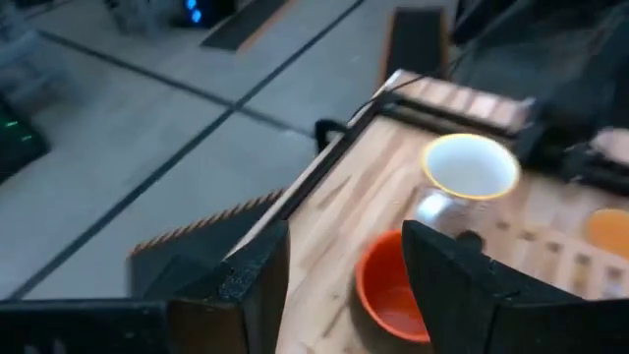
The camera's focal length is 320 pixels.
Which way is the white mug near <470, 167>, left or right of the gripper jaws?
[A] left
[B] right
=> [B] right
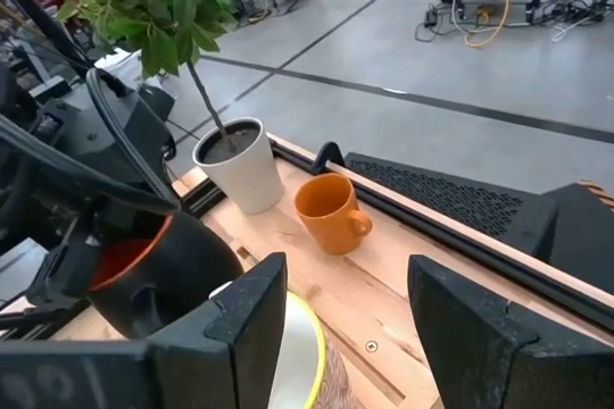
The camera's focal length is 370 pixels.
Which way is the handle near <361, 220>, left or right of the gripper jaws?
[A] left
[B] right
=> [B] right
